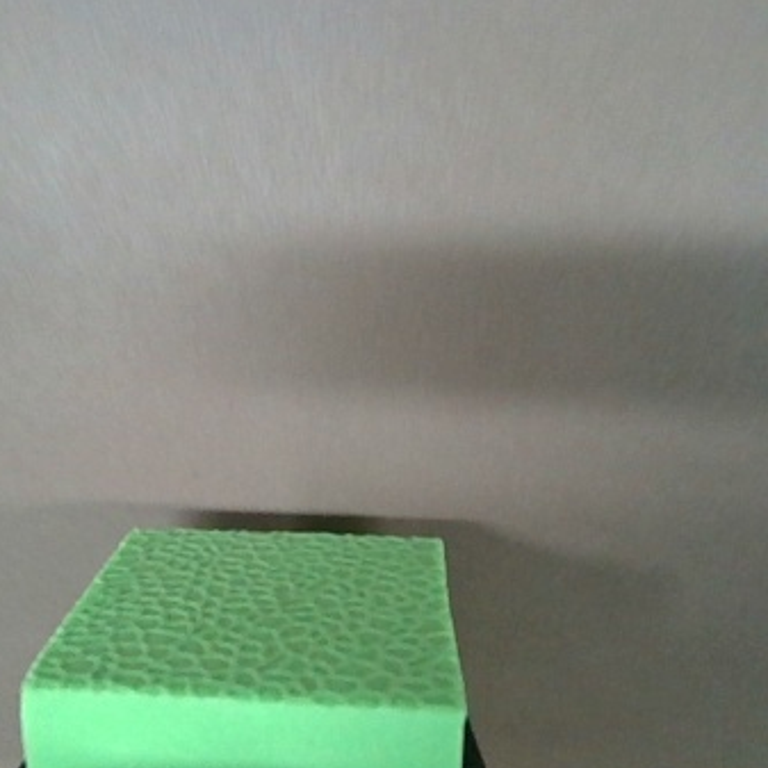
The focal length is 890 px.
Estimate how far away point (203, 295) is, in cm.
17.8
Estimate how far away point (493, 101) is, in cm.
16.4
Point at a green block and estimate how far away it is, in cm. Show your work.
Location: (244, 705)
Edge pixels: (26, 755), (461, 755)
Size in pixels = 461 - 26 = 435 px
Real size ≈ 5.7 cm
Distance = focal length · real size / size in pixels = 890 · 5.7 / 435 = 11.7 cm
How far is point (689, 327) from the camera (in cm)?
17.0
